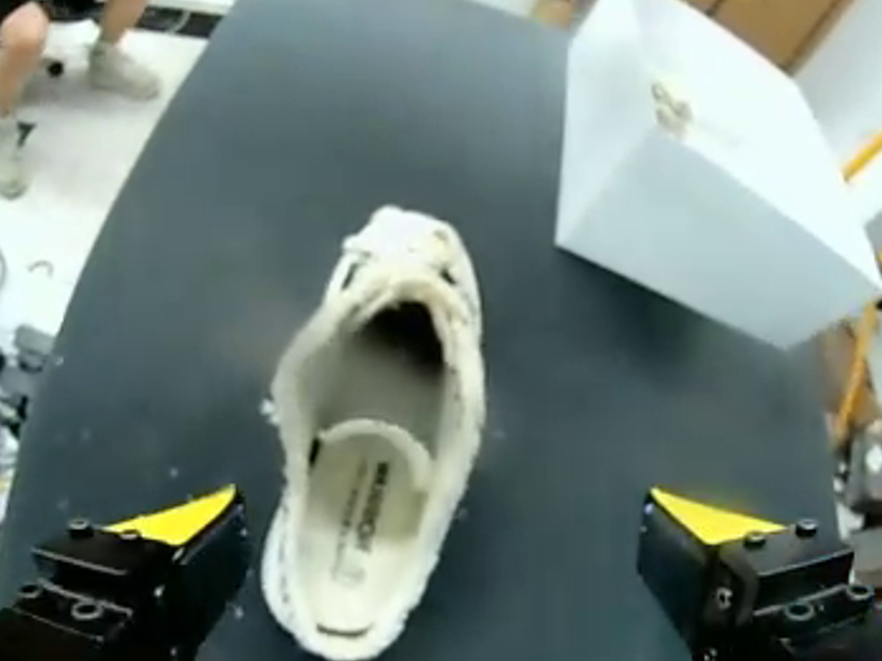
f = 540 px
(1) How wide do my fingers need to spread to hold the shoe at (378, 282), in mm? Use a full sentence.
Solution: In reality, the shoe at (378, 282) is 91 millimetres wide.
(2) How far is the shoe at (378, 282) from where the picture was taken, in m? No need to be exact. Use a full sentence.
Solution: Relative to the camera, the shoe at (378, 282) sits at a depth of 0.26 metres.
